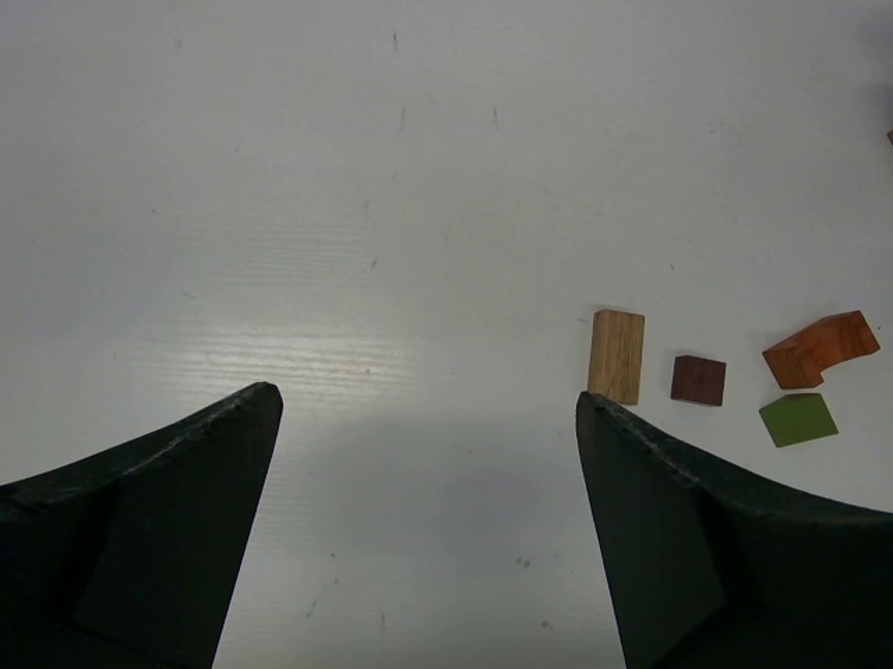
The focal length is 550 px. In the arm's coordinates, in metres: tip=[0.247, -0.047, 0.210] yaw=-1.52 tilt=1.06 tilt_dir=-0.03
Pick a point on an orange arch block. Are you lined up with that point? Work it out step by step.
Orange arch block: pixel (842, 337)
Spot straight below the gripper: (391, 418)
Error right in the image ≈ 0.301 m
Error up in the image ≈ 0.058 m
Image right, in the arm's axes = (cos(yaw), sin(yaw)) = (cos(-1.52), sin(-1.52)) = (0.051, -0.999)
Image up, in the arm's axes = (-sin(yaw), cos(yaw)) = (0.999, 0.051)
Move = error right × image right + error up × image up = 0.301 × (0.051, -0.999) + 0.058 × (0.999, 0.051) = (0.073, -0.298) m
Goal = tip + move = (0.247, -0.047) + (0.073, -0.298) = (0.320, -0.345) m
Length of the move = √(0.073² + (-0.298)²) = 0.307 m
Lined up (within 0.02 m)? 0.307 ≥ 0.02, so no
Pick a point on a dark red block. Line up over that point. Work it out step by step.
Dark red block: pixel (699, 377)
Spot straight below the gripper: (391, 418)
Error right in the image ≈ 0.200 m
Error up in the image ≈ 0.030 m
Image right, in the arm's axes = (cos(yaw), sin(yaw)) = (cos(-1.52), sin(-1.52)) = (0.051, -0.999)
Image up, in the arm's axes = (-sin(yaw), cos(yaw)) = (0.999, 0.051)
Move = error right × image right + error up × image up = 0.200 × (0.051, -0.999) + 0.030 × (0.999, 0.051) = (0.040, -0.198) m
Goal = tip + move = (0.247, -0.047) + (0.040, -0.198) = (0.287, -0.245) m
Length of the move = √(0.040² + (-0.198)²) = 0.202 m
Lined up already (within 0.02 m)? 0.202 ≥ 0.02, so no
